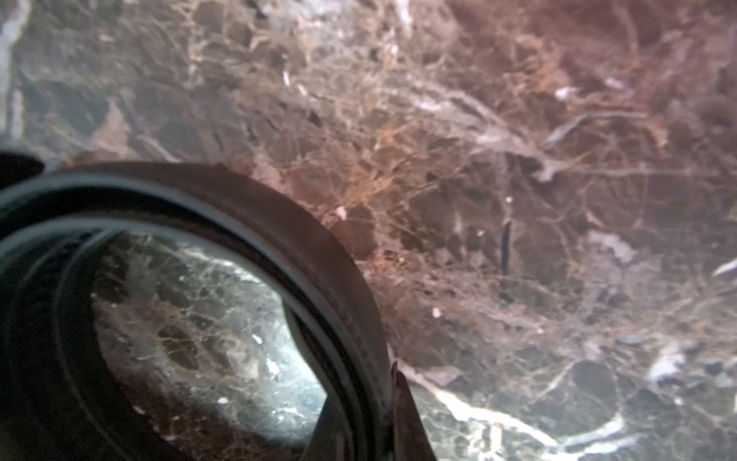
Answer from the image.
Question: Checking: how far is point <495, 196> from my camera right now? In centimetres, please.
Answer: 7.9 centimetres

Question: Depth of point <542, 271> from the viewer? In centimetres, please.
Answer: 8.4 centimetres

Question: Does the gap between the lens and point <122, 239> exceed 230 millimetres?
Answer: nope

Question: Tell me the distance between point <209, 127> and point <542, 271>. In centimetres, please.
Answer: 11.5 centimetres

